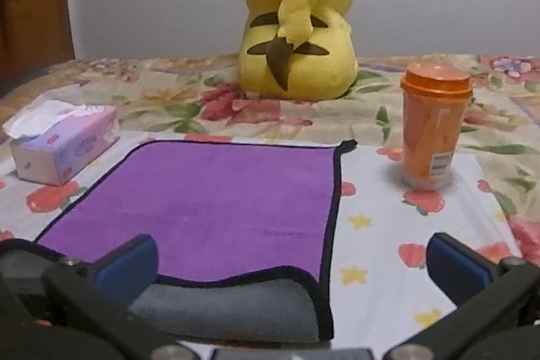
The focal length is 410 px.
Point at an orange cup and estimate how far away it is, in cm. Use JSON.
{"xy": [437, 92], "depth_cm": 40.6}
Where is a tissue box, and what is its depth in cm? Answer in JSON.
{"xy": [52, 156], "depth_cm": 44.8}
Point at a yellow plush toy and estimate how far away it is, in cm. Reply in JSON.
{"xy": [296, 49], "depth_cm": 74.2}
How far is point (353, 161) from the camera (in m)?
0.53
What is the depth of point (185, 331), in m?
0.27
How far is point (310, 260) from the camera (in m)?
0.35
